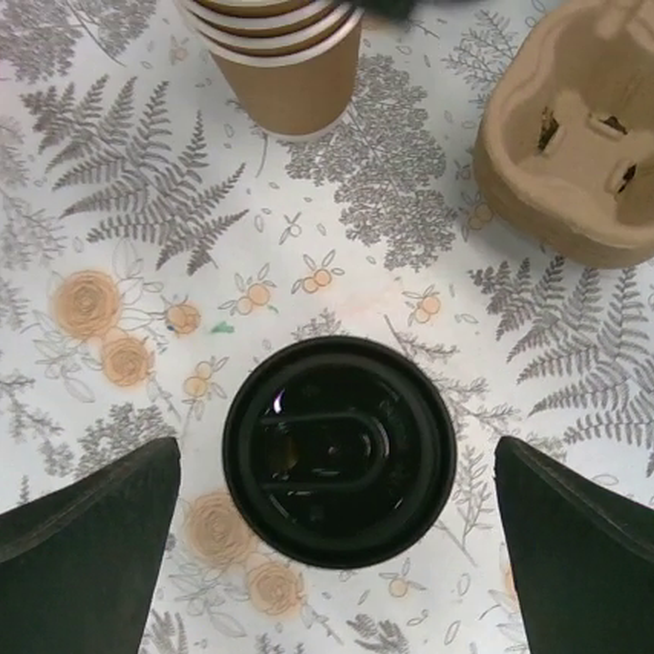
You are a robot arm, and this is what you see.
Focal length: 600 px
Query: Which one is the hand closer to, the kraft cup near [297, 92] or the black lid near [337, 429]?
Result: The black lid
